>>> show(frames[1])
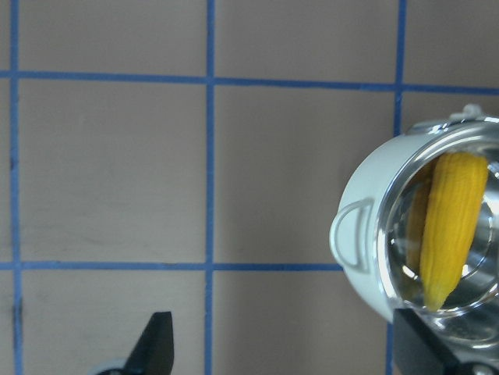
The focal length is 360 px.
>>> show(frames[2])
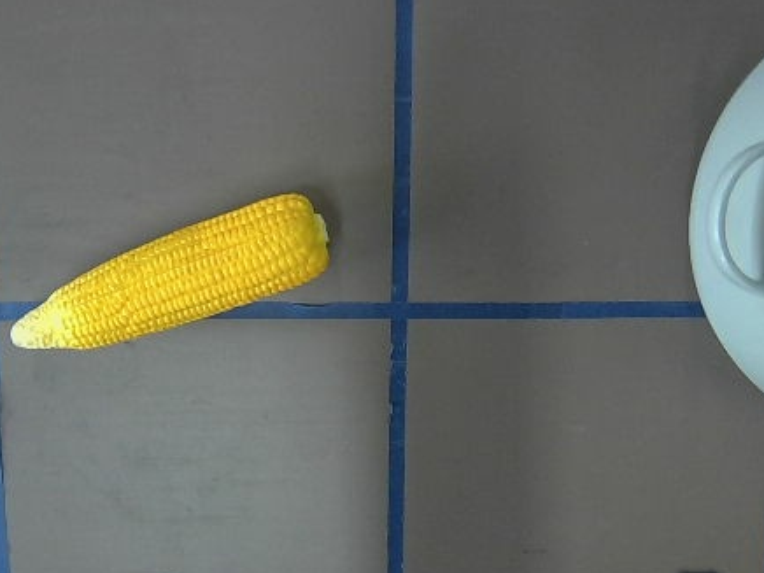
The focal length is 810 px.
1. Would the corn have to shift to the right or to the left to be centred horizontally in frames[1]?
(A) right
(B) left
B
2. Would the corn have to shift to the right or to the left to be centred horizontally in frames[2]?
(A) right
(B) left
A
